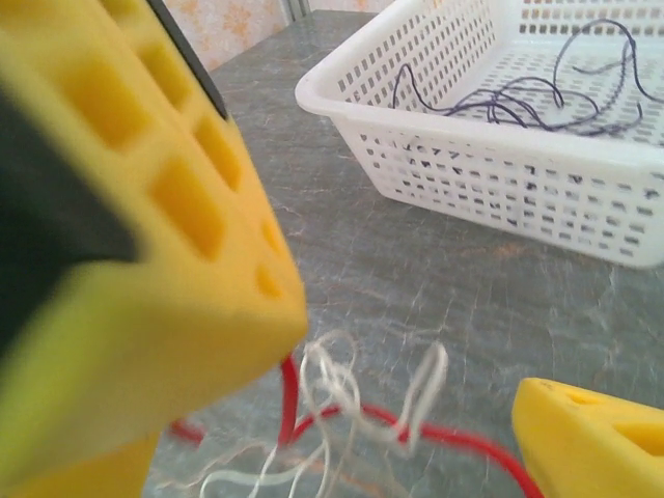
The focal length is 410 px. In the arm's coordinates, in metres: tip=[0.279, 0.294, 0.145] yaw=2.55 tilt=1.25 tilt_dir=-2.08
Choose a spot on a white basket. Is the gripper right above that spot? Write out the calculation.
White basket: at (586, 196)
Going straight down, the gripper lands at: (337, 398)
Offset right in the image ≈ 0.112 m
Offset up in the image ≈ 0.118 m
Image right, in the arm's axes = (cos(yaw), sin(yaw)) = (cos(2.55), sin(2.55)) = (-0.830, 0.558)
Image up, in the arm's axes = (-sin(yaw), cos(yaw)) = (-0.558, -0.830)
Move = offset right * image right + offset up * image up = 0.112 * (-0.830, 0.558) + 0.118 * (-0.558, -0.830) = (-0.159, -0.035) m
New position = tip + move = (0.279, 0.294) + (-0.159, -0.035) = (0.120, 0.259) m
Distance to move = sqrt((-0.159)^2 + (-0.035)^2) = 0.163 m
Lined up (within 0.02 m)? 0.163 >= 0.02, so no
